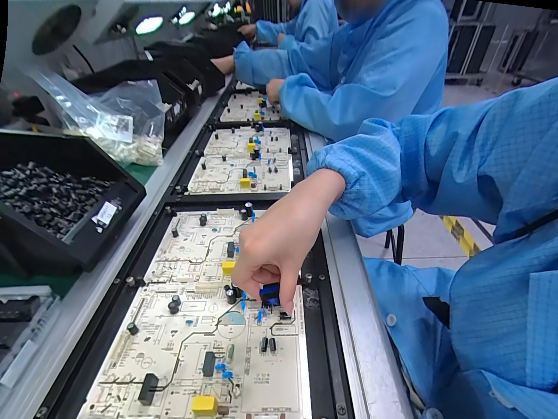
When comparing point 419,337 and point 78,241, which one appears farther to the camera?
point 419,337

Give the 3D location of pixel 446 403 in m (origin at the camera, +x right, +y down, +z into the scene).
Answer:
(0.209, 0.243, 0.329)

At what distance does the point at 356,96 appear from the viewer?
564 mm

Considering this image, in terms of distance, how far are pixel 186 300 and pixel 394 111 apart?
572 millimetres

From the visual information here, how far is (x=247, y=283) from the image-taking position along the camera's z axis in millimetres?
277

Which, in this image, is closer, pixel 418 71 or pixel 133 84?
pixel 133 84

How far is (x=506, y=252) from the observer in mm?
255

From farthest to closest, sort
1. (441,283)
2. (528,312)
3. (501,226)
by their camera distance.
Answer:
1. (441,283)
2. (501,226)
3. (528,312)

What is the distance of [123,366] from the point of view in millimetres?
257

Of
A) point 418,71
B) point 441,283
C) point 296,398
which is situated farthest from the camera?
point 418,71

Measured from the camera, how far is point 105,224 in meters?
0.336

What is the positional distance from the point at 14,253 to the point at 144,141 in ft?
0.980

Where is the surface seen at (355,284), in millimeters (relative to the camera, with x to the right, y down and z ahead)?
(90, 89, 310)

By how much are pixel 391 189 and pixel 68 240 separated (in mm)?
377

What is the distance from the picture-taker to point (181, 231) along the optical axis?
1.318 ft

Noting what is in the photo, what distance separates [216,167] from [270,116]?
298mm

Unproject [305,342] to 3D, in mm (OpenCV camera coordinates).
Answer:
(27, 136, 270)

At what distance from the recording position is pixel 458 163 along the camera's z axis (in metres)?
0.271

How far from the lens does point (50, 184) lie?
373 mm

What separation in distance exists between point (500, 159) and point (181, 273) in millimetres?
366

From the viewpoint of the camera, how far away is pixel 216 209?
431 mm

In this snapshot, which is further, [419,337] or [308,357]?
[419,337]

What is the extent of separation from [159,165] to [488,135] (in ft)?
1.722
